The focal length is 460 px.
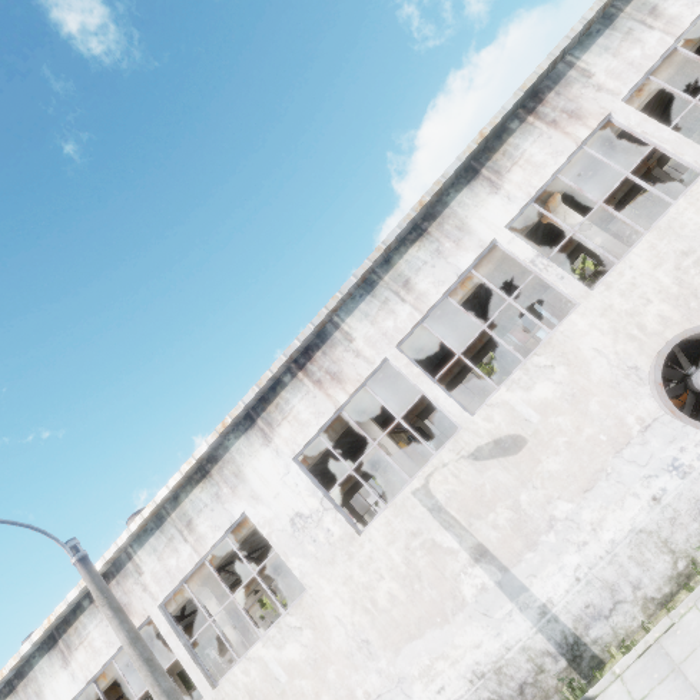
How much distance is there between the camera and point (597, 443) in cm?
1029

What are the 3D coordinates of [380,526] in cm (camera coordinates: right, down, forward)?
(75, 438, 1138)

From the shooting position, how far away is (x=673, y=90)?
11.1 m

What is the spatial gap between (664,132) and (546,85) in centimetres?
310

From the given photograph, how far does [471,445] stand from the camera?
36.2 ft

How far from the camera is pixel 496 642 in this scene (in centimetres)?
1026

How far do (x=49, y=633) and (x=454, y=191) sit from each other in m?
17.3

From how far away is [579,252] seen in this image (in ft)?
93.0

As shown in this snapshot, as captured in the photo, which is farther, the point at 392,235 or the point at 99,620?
the point at 99,620

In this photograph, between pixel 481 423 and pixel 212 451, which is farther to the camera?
pixel 212 451

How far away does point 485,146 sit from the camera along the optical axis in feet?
39.7

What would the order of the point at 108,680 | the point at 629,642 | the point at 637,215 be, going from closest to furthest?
the point at 629,642, the point at 108,680, the point at 637,215

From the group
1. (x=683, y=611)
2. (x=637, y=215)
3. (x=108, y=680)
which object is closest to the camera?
(x=683, y=611)

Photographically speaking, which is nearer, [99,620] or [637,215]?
[99,620]

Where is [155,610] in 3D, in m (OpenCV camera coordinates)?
(-5.44, 7.28, 12.77)

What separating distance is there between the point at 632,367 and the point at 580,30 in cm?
845

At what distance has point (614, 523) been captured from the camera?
996cm

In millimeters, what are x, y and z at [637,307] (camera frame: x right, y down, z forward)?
(6591, -982, 10487)

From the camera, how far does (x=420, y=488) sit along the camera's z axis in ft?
36.9

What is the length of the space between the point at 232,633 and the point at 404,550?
7871 millimetres

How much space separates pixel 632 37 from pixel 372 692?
56.4 ft

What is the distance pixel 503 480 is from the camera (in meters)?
10.7

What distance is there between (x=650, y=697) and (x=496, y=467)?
4.70m
